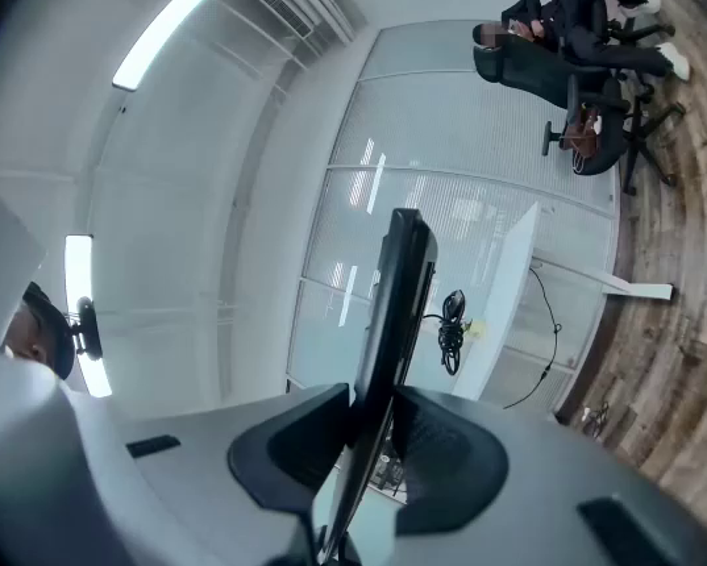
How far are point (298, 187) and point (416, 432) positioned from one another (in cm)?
197.2

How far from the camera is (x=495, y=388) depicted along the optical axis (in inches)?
38.58

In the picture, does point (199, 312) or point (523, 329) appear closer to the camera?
point (523, 329)

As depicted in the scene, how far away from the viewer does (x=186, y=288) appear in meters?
1.675

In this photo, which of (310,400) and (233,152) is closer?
(310,400)

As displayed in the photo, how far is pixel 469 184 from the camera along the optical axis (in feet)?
3.516

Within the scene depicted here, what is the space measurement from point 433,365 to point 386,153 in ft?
5.170

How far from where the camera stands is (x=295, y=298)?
5.709 ft

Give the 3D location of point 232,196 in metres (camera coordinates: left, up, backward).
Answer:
(1.276, 0.905, -1.837)

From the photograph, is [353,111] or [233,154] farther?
[233,154]

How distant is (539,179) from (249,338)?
294.6 cm

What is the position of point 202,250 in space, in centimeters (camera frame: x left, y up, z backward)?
(152.2, 33.1, -173.6)

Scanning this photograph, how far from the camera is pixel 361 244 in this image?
145.4 centimetres

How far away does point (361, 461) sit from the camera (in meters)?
0.092

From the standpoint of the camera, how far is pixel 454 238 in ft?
3.720

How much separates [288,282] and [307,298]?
240 millimetres

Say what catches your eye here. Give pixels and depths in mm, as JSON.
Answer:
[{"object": "keyboard", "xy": [385, 353], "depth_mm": 91}]

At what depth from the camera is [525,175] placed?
2.908 feet
